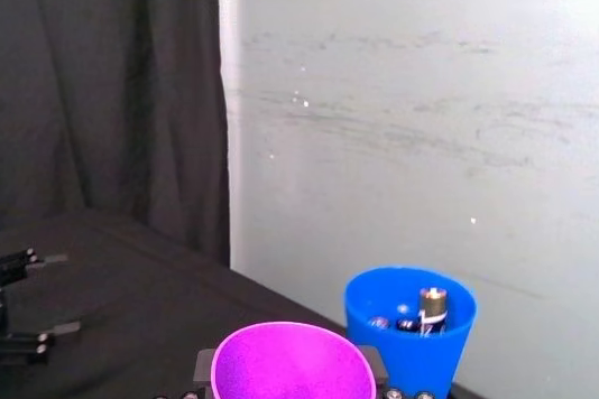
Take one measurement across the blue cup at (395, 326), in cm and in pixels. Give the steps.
Real size ≈ 5.5 cm
Opposite edges: (346, 309), (462, 349)
Size in the image = √((462 − 346)² + (349 − 309)²) = 123 px
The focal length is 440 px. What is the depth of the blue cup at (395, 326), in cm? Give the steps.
Depth = focal length × real size / size in the image = 440 × 5.5 / 123 = 19.7 cm
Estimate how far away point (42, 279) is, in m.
0.603
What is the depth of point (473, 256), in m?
0.671
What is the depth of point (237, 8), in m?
0.856
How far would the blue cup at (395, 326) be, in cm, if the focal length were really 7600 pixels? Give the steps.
Depth = focal length × real size / size in the image = 7600 × 5.5 / 123 = 339.8 cm
